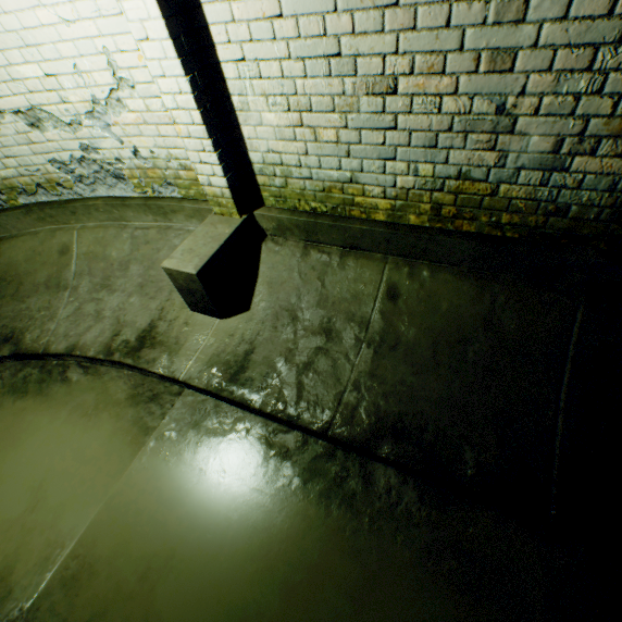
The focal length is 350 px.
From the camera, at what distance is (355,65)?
1.95m

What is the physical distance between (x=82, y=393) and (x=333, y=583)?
244 cm

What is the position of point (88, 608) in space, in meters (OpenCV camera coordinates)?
(-1.24, 1.66, 1.92)

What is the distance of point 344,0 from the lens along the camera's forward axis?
1757 mm

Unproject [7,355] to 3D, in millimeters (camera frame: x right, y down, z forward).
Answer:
(-2736, 407, 3222)

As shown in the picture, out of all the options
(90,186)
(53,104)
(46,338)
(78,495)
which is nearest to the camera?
(78,495)

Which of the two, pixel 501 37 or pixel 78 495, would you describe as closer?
pixel 501 37

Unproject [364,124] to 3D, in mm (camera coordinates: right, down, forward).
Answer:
(333, -1126, 2152)

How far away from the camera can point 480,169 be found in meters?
2.04

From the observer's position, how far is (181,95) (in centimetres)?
231

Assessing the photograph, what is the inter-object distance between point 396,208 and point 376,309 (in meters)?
0.73

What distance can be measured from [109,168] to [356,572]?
12.3 ft

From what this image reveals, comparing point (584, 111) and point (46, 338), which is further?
point (46, 338)

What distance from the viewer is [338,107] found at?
7.04ft

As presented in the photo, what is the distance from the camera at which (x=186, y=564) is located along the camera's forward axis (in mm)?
1968

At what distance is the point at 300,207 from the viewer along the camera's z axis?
286 centimetres

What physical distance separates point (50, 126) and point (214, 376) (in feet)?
8.63

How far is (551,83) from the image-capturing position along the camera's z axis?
163 centimetres

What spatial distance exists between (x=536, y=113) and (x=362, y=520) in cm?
235

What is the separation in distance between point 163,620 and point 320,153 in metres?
2.92

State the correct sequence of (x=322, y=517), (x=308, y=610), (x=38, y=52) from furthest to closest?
(x=38, y=52), (x=322, y=517), (x=308, y=610)

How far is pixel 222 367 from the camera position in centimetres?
269

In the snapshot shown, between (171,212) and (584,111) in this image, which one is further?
(171,212)
